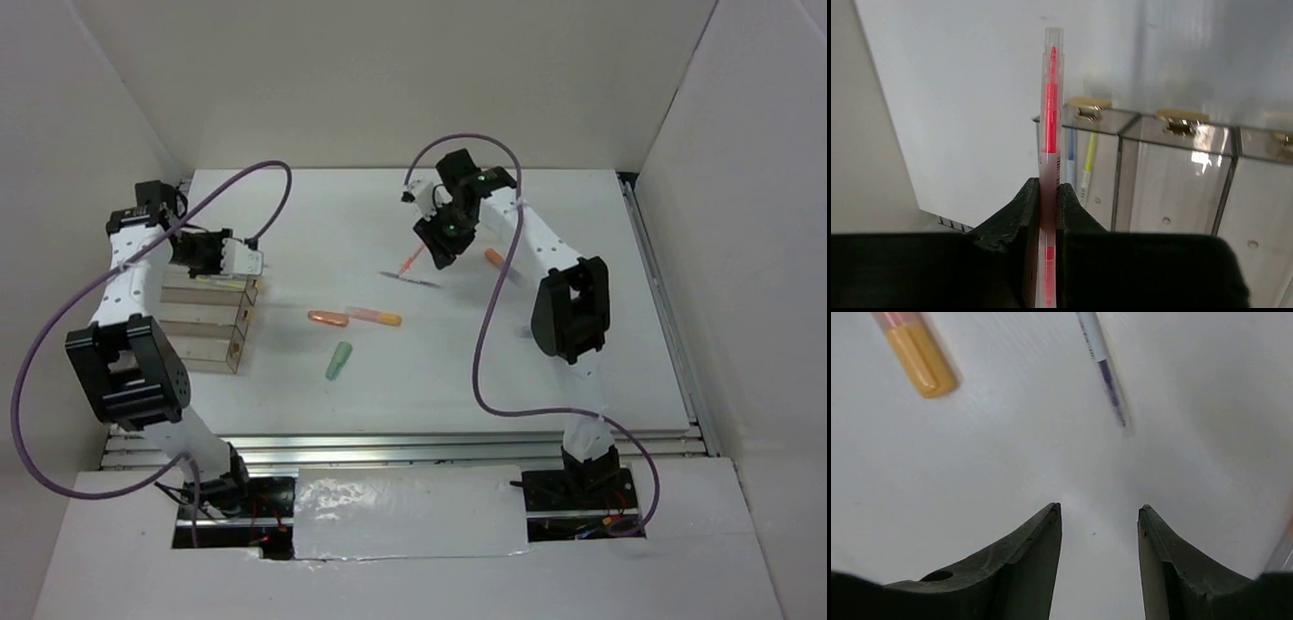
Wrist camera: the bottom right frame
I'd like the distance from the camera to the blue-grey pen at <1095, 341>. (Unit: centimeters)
21.7
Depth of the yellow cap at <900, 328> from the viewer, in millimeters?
212
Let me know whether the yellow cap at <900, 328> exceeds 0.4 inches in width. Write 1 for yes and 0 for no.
1
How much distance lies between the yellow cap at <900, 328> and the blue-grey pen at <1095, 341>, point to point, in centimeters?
11.8
